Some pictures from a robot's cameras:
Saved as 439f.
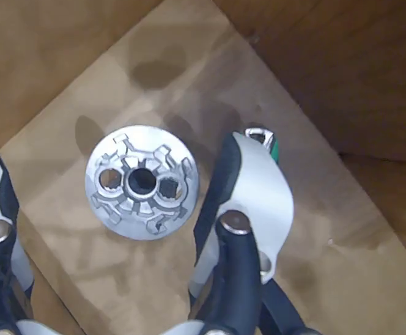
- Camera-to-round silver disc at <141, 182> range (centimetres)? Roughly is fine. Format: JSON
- {"value_cm": 16}
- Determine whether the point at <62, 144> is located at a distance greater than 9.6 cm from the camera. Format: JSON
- {"value": true}
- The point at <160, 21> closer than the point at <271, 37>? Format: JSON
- {"value": false}
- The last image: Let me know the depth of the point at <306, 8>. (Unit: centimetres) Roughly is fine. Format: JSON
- {"value_cm": 12}
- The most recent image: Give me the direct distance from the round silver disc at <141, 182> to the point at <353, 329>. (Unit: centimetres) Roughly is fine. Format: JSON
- {"value_cm": 18}
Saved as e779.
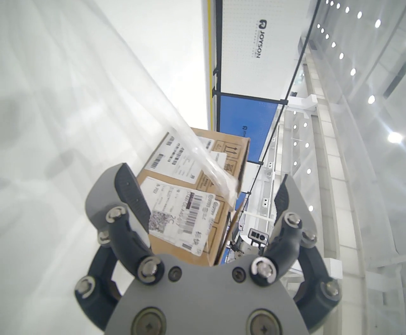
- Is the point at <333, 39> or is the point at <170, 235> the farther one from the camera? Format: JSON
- {"value": "point at <333, 39>"}
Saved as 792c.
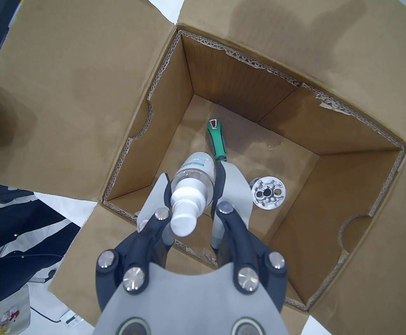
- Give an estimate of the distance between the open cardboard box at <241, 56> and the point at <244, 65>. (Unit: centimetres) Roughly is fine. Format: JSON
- {"value_cm": 1}
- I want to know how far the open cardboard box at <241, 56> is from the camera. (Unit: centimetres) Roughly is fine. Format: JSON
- {"value_cm": 17}
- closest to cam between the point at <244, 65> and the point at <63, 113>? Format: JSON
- {"value": "point at <63, 113>"}
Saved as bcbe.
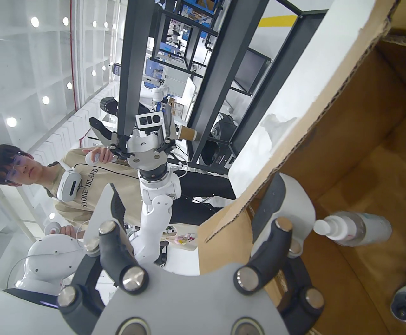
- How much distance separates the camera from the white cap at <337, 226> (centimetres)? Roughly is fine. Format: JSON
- {"value_cm": 16}
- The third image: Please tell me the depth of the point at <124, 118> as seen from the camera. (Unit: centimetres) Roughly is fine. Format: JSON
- {"value_cm": 18}
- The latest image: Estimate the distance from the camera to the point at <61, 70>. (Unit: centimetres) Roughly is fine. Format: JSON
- {"value_cm": 359}
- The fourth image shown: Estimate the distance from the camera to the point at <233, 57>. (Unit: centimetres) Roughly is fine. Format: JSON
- {"value_cm": 50}
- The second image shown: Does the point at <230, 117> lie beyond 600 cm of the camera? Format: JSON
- {"value": false}
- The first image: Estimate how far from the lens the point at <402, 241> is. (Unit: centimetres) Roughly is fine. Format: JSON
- {"value_cm": 21}
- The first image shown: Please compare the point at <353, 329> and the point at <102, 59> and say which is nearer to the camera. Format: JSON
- {"value": "point at <102, 59>"}
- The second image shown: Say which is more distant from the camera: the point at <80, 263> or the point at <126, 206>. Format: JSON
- {"value": "point at <80, 263>"}
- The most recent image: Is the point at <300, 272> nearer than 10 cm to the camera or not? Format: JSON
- {"value": true}
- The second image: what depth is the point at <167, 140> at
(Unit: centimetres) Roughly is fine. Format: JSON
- {"value_cm": 29}
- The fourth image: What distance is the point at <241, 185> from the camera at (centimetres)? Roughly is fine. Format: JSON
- {"value_cm": 52}
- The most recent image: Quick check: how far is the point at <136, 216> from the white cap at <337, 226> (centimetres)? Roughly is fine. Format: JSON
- {"value_cm": 78}
